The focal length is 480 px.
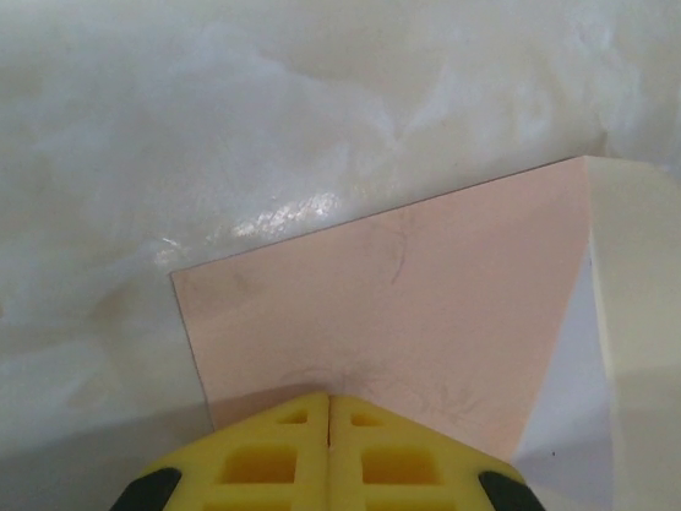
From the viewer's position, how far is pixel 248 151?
0.087 meters

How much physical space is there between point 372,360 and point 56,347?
0.190ft

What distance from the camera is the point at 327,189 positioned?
0.095m

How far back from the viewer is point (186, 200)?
8.2cm

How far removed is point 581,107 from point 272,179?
9.6 cm

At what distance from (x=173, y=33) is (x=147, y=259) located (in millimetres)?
39

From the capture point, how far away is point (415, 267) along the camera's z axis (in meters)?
0.105

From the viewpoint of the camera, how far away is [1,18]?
68 mm

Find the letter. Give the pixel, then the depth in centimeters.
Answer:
(568,406), 13.0 centimeters

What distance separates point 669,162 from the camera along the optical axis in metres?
0.159

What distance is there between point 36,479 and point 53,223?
39 mm

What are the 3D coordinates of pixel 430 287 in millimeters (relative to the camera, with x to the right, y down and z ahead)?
(20, 7, 108)

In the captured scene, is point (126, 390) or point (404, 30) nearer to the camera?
point (126, 390)

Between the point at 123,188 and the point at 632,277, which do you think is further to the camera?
the point at 632,277

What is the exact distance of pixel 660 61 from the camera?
0.510 feet

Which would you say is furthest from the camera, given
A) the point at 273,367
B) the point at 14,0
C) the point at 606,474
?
the point at 606,474

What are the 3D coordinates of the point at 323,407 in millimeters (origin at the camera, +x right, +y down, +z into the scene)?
(-3, 26, 85)

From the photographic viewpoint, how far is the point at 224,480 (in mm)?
69
